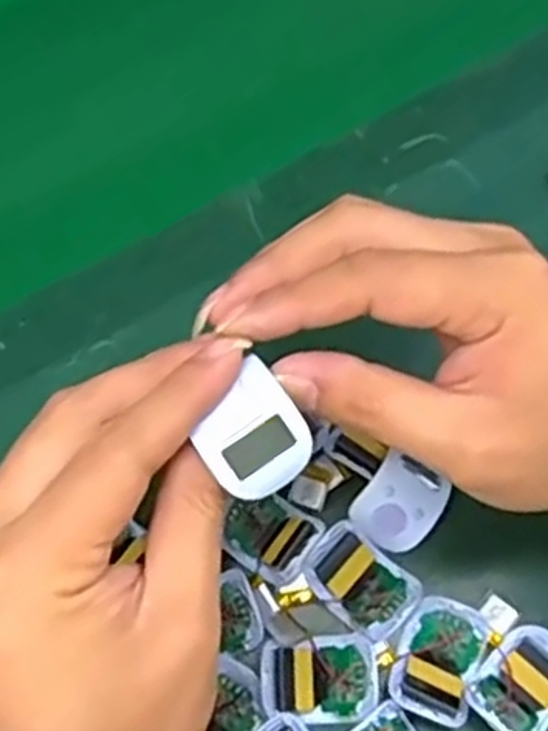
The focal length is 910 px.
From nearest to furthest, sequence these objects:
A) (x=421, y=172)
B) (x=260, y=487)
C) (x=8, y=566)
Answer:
(x=8, y=566) < (x=260, y=487) < (x=421, y=172)

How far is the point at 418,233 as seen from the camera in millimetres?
287

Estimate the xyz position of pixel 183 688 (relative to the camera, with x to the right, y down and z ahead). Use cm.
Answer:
(-2.4, 8.6, 25.0)

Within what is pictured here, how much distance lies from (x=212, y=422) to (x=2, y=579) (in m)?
0.071

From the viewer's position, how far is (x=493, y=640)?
0.356 metres

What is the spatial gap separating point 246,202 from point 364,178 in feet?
0.189

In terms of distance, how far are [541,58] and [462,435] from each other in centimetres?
26.9

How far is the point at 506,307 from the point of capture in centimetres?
26.5

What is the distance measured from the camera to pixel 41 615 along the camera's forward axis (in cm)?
23.1

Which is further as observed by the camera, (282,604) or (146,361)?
(282,604)

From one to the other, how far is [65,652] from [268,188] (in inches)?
10.28

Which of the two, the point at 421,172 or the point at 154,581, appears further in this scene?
the point at 421,172

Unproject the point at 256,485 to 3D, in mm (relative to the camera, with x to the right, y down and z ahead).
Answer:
(-5, 34, 267)

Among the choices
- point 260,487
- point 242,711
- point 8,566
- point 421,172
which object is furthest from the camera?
point 421,172

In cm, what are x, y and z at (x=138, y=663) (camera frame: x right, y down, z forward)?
(-3.5, 7.6, 24.1)

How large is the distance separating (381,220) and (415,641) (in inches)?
6.49

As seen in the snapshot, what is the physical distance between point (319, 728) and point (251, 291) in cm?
17.0

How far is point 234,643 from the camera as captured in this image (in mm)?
350

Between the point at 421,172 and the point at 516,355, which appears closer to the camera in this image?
the point at 516,355

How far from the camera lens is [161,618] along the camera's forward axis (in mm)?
247

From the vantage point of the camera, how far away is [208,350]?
268 mm

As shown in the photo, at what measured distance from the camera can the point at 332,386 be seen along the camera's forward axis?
274 millimetres

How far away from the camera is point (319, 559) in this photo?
14.16 inches
